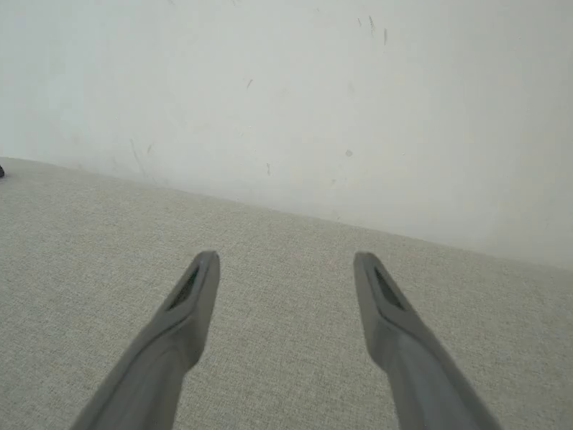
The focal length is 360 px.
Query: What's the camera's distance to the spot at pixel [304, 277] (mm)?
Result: Approximately 317 millimeters
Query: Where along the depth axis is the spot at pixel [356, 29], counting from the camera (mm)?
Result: Approximately 413 millimeters
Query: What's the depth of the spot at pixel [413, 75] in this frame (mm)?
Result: Approximately 417 millimeters
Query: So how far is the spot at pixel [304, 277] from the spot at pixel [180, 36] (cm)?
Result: Approximately 39.0 centimeters
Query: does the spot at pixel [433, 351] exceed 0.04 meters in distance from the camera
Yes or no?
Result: Yes
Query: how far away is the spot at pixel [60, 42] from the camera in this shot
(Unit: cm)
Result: Approximately 57.4 centimeters
